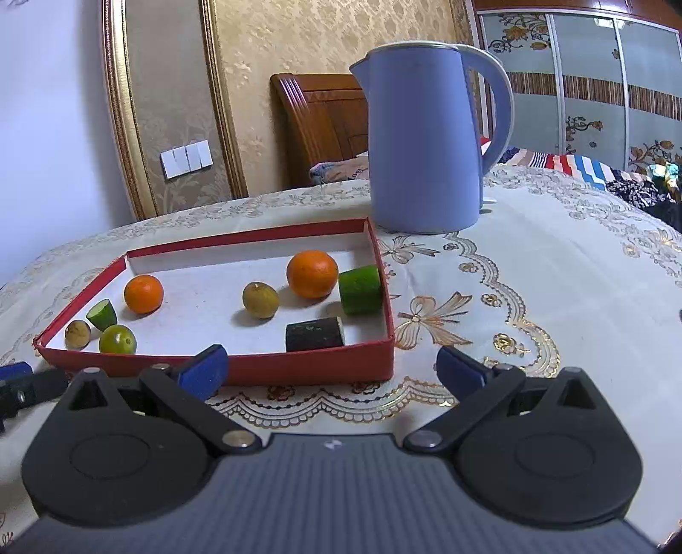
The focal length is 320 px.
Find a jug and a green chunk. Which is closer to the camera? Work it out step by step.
Jug: pixel (427, 166), depth ≈ 33.8 cm
Green chunk: pixel (358, 285), depth ≈ 22.6 cm
Depths: 22.6 < 33.8
Closer: green chunk
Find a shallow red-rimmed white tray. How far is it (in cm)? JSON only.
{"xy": [204, 274], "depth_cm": 34.0}
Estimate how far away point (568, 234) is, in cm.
31.2
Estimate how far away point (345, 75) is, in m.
1.310
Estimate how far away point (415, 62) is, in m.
0.290
